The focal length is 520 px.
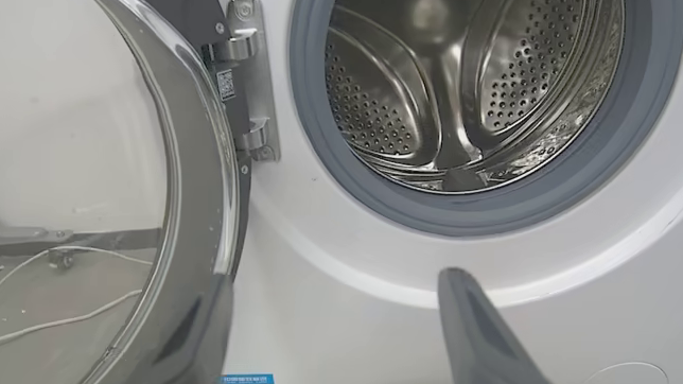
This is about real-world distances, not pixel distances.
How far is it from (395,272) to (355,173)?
11.9 centimetres

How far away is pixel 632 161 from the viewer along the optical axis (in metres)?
0.498

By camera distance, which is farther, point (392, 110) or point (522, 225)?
point (392, 110)

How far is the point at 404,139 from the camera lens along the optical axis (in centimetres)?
87.8

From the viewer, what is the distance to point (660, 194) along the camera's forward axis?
50.5 cm

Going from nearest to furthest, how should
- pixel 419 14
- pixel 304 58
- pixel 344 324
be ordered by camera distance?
pixel 304 58
pixel 344 324
pixel 419 14

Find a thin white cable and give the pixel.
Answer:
[2,334]

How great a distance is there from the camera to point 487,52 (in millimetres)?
832

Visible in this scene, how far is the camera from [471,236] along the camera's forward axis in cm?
53.3

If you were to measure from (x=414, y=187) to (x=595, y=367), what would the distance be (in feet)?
1.013

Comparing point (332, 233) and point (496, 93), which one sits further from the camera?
point (496, 93)

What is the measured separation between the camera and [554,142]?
53.5 cm

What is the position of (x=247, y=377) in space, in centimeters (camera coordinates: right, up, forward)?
(-11.2, -22.0, 60.3)

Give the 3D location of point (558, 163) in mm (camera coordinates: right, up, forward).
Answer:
(218, 28, 522)

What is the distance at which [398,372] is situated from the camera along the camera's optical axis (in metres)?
0.590

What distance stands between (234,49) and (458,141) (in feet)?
1.716

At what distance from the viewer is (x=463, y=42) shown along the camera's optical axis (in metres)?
0.828

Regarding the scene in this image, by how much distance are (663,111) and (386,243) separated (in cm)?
29.0
